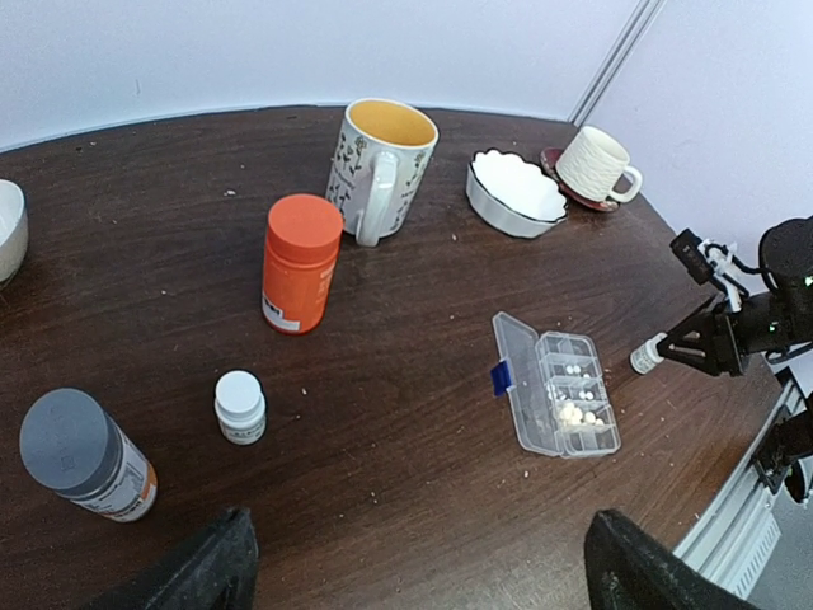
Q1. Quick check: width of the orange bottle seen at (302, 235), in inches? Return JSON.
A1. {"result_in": 1.9}

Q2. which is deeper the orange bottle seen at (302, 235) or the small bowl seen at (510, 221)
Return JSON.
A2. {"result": "small bowl"}

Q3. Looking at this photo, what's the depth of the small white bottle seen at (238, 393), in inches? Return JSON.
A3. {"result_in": 9.6}

